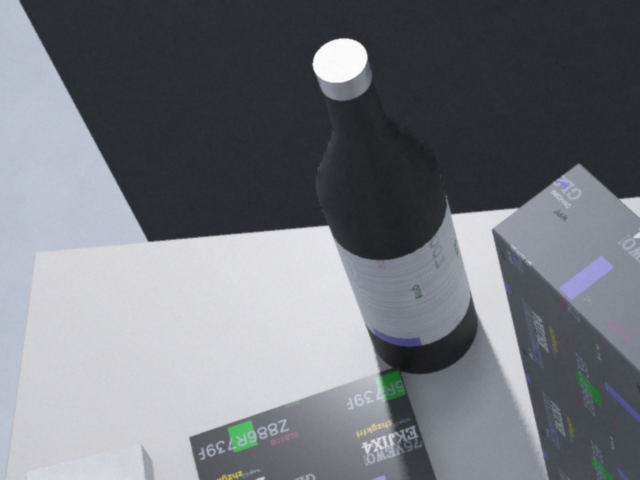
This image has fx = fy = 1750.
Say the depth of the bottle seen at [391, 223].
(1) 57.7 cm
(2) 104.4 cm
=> 2
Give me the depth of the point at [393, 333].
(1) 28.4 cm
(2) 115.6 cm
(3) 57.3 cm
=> 2
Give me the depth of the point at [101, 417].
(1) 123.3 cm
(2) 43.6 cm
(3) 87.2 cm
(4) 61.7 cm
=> 1
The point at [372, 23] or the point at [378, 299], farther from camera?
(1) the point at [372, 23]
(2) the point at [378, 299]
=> 1
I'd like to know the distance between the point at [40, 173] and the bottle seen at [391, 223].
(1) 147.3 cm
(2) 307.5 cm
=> 1
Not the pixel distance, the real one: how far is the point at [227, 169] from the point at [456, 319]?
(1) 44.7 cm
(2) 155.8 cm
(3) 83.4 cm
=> 1
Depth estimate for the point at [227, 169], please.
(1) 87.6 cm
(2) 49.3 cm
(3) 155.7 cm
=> 3
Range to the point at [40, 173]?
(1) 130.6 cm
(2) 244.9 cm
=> 2
